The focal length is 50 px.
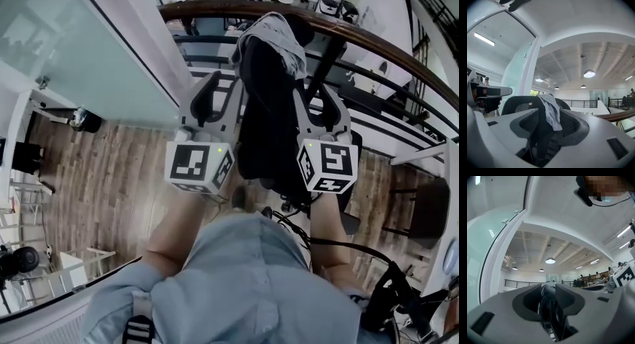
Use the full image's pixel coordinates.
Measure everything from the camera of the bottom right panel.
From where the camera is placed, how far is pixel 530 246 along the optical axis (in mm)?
3499

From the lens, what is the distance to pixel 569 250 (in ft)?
14.692

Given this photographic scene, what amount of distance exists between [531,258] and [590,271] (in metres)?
8.046

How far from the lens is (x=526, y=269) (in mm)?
5565

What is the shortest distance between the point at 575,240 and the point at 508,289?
7258 mm

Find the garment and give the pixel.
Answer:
[548, 285]

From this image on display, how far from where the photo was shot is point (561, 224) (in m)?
1.142

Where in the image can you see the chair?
(548, 307)

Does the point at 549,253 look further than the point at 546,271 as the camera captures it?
No

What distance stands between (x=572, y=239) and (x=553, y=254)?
3.816 metres

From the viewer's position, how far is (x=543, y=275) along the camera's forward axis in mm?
6094

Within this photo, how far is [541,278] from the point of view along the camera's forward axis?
19.359ft

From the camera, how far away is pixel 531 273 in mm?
5668

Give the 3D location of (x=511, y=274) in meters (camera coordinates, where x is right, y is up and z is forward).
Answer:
(-4.615, -1.741, 4.657)

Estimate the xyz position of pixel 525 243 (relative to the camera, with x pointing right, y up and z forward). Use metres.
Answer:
(-1.661, 1.110, 2.980)

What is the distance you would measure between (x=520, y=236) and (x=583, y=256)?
6127 millimetres

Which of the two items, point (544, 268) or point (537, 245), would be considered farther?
point (544, 268)

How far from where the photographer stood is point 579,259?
224.35 inches

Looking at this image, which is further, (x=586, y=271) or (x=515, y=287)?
(x=586, y=271)
